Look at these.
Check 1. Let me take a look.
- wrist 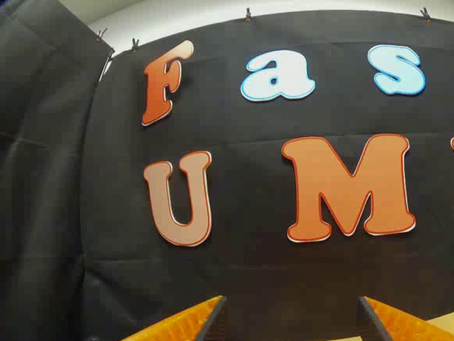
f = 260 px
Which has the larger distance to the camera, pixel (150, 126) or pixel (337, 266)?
Pixel (150, 126)
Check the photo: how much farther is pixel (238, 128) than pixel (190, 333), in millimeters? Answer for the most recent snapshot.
~427 mm
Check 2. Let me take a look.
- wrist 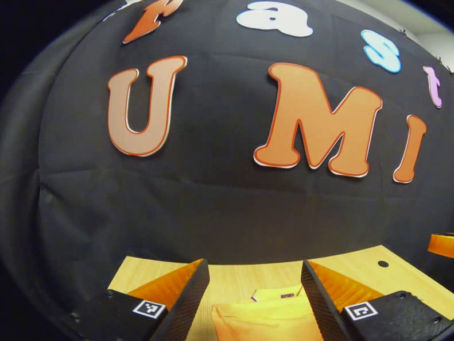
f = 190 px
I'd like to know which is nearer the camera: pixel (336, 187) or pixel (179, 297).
Pixel (179, 297)
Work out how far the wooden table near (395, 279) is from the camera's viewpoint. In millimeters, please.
~340 mm
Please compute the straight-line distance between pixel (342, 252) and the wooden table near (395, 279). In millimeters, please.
~291 mm
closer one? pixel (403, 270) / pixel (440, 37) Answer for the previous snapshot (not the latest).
Pixel (403, 270)
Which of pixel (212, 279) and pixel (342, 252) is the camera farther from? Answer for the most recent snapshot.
Pixel (342, 252)
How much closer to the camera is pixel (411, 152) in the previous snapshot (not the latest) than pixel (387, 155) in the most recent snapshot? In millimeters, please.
67 mm
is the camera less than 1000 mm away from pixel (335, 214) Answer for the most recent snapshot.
Yes
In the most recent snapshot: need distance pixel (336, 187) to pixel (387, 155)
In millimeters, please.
~261 mm
